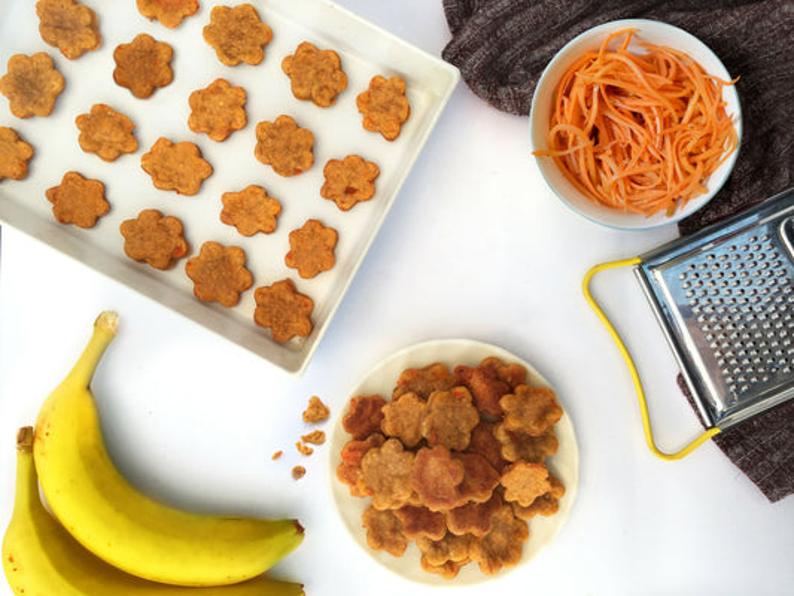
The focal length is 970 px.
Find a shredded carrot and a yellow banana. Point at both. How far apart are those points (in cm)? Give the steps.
Shredded carrot: pixel (639, 127), depth: about 57.7 cm
Yellow banana: pixel (134, 511), depth: about 61.6 cm
Offset across the image: about 39.3 cm
Depth offset = 61.6 - 57.7 = 3.9 cm
Total distance = sqrt(offset across the image^2 + depth offset^2) = sqrt(39.3^2 + 3.9^2) = 39.5 cm
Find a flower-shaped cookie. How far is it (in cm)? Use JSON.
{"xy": [388, 474], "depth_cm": 60.4}
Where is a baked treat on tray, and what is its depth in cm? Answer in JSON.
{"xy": [176, 166], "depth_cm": 62.5}
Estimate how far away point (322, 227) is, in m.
0.623
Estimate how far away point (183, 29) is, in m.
0.639
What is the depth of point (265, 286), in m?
0.627
